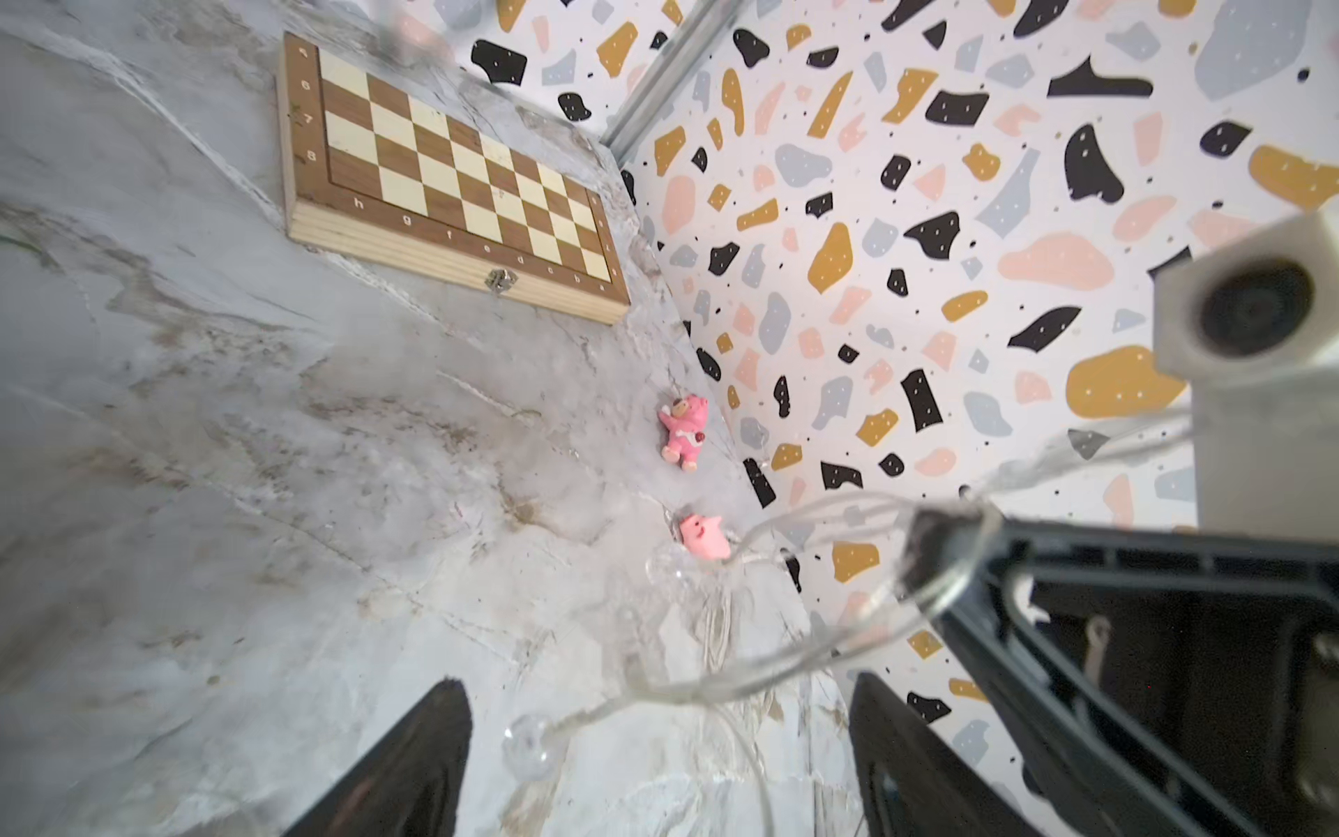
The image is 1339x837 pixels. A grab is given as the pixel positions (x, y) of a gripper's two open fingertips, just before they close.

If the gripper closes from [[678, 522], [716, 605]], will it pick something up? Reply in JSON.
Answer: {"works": false, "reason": "slips"}

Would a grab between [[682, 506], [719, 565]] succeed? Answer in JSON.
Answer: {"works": true}

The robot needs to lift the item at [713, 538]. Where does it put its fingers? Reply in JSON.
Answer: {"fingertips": [[679, 508], [720, 565]]}

